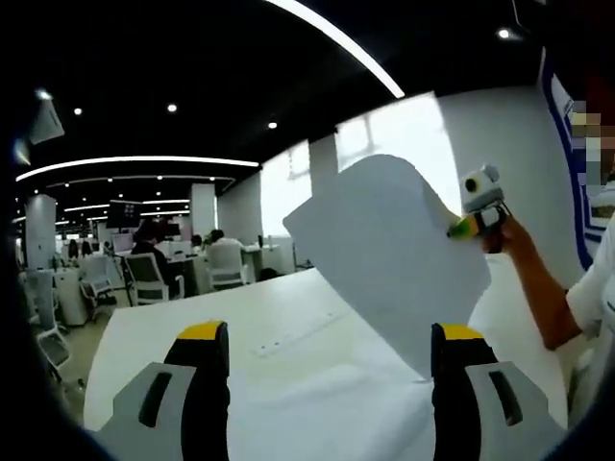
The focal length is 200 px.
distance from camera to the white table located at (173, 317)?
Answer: Roughly 50.8 cm
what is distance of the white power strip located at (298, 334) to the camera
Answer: Roughly 46.0 cm
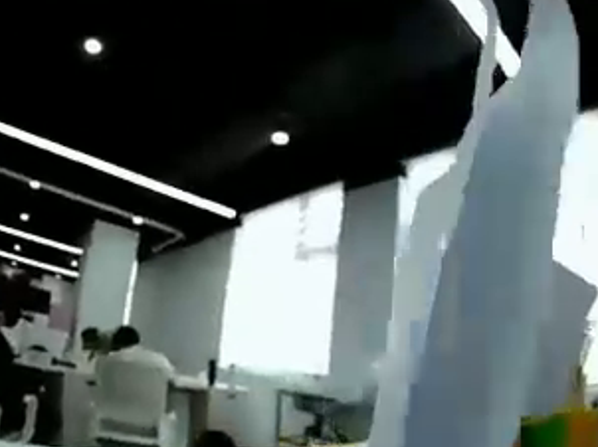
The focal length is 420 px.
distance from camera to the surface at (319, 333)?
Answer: Roughly 356.7 cm
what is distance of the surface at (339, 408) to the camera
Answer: Roughly 276.4 cm
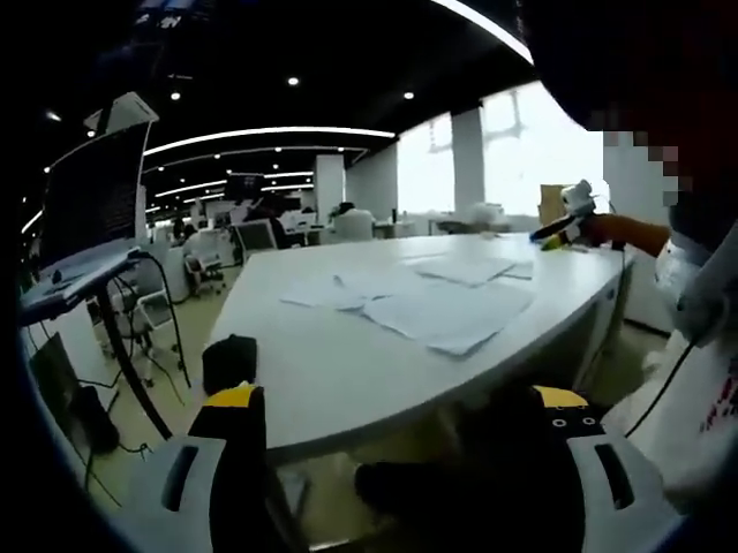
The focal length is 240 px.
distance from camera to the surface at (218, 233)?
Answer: Roughly 302.1 cm
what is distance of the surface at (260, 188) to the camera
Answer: Roughly 279.0 cm
